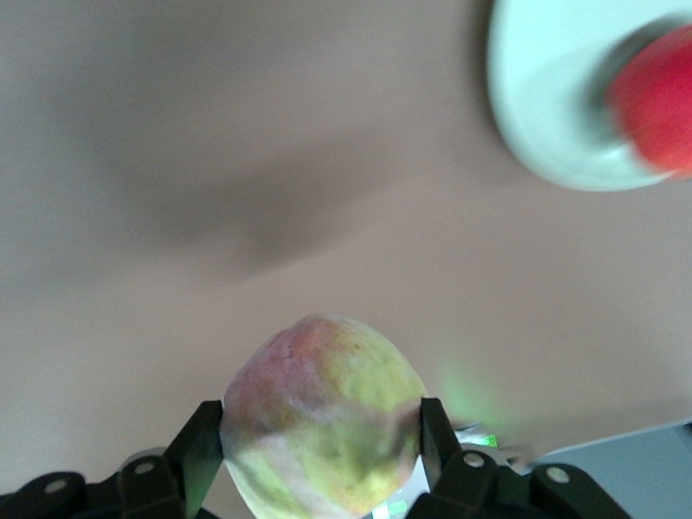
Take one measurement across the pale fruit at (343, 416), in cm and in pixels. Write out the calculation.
Physical size: about 6.3 cm
Edge pixels: (223, 416), (417, 416)
Apparent size = 417 - 223 = 194 px
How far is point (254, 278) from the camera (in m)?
0.342
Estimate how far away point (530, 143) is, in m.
0.266
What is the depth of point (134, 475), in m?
0.106
